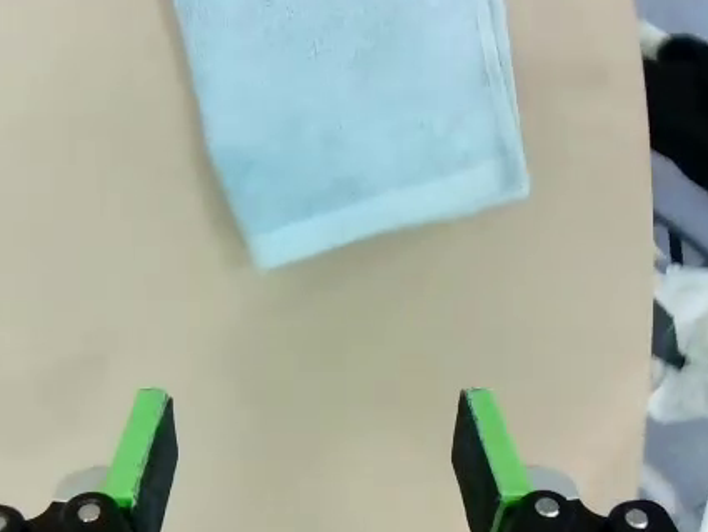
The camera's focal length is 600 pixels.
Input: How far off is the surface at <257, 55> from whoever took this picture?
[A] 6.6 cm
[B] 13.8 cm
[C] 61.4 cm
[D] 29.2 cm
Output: D
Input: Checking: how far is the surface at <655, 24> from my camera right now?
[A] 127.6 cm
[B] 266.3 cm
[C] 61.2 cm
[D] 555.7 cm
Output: A
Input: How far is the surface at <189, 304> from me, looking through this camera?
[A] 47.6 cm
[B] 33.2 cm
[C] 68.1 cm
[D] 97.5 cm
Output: B
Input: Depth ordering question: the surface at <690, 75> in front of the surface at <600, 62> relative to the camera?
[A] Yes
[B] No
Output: B
